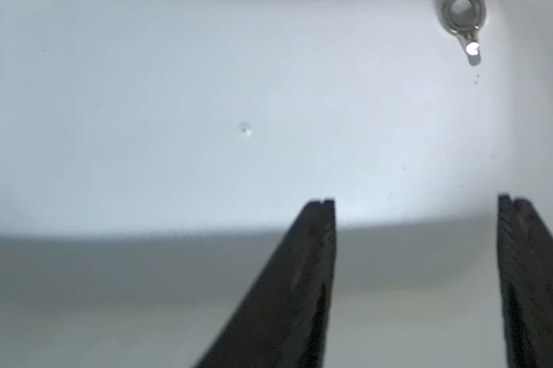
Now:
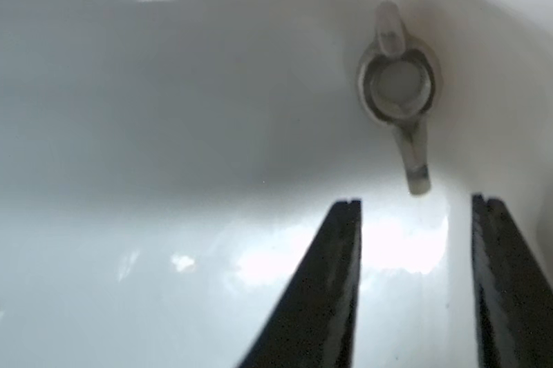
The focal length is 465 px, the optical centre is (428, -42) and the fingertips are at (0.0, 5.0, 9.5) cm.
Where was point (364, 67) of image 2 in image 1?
out of view
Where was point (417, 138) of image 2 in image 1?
[474, 39]
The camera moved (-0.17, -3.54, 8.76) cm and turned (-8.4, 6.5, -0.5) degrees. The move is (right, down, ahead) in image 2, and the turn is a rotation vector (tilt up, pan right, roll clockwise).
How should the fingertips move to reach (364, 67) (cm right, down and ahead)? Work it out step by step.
Same point in image 1: out of view, so can't triangulate
Depth by eye ~ 11.2 cm
Right of the camera ~ -1.5 cm
Down from the camera ~ 2.4 cm
From the fingertips = (right, down, depth) - fingertips = (-1.5, 2.4, 11.2) - (0.0, 5.0, 9.5) = (-1.5, -2.6, 1.7) cm
Would closing now pinch that exact spot? no
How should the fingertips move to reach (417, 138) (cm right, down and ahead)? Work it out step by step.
Same point in image 1: (474, 39)
Lens distortion: small
With the camera's turn undone = (474, 39) rotated by (8.4, -6.5, 0.5) degrees = (420, -30)
Disparity in y = -30 - 138 = -168 px
Pixels from centre = -30 - (-42) = 12 px
Depth = (focal length * move down - pixels from centre * move ahead) / disparity = (465 * (-3.54) - 12 * 8.76) / (-168) = (-1646.1 - 105.12) / (-168) = -1751.22 / (-168) = 10.4 cm
Right of the camera ~ -0.2 cm
Down from the camera ~ 3.8 cm
From the fingertips = (right, down, depth) - fingertips = (-0.2, 3.8, 10.4) - (0.0, 5.0, 9.5) = (-0.2, -1.2, 0.9) cm
Would closing now pinch that exact spot? maybe
